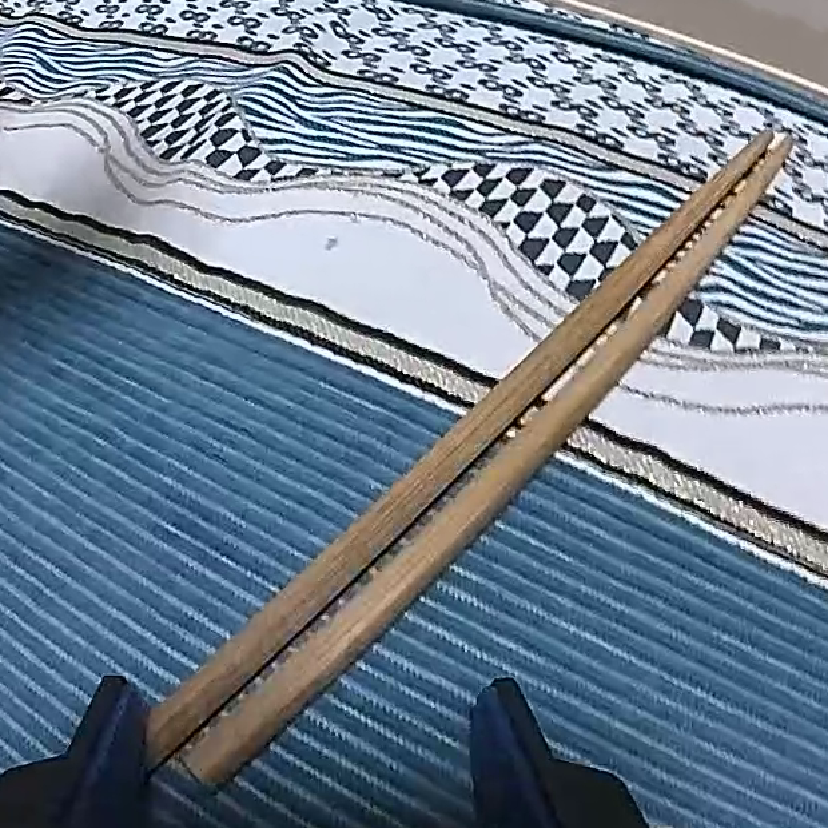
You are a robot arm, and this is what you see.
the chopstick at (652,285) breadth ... 0.018 metres.
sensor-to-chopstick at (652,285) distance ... 0.176 metres.
